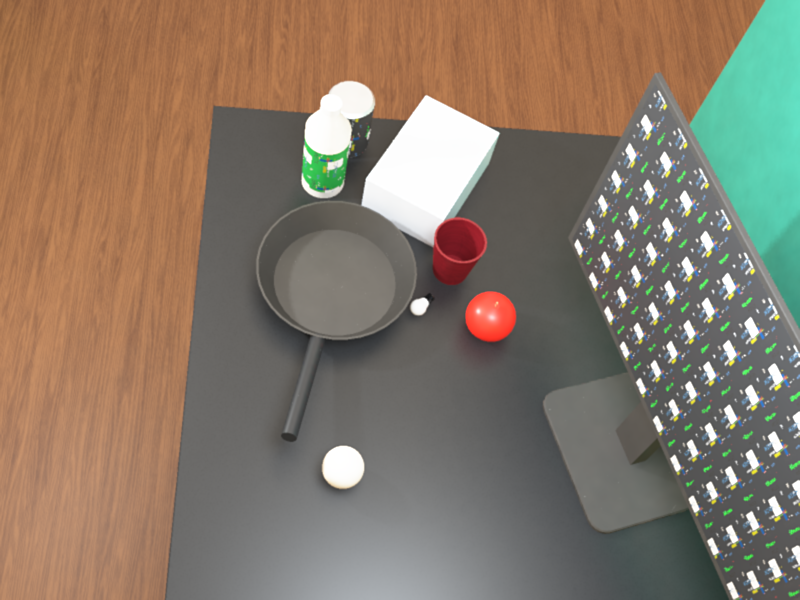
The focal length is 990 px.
### Tell which is farther away: the ball at (343, 467) or the spot at (422, 179).
The spot at (422, 179)

### Estimate the camera's range to the bulb at (421, 304).
About 1.49 m

### How much farther away does the spot at (125, 536) sit than the pan at (333, 280)?
About 0.49 m

### Tell which is farther away: the spot at (643, 159) or the box at (429, 169).
The box at (429, 169)

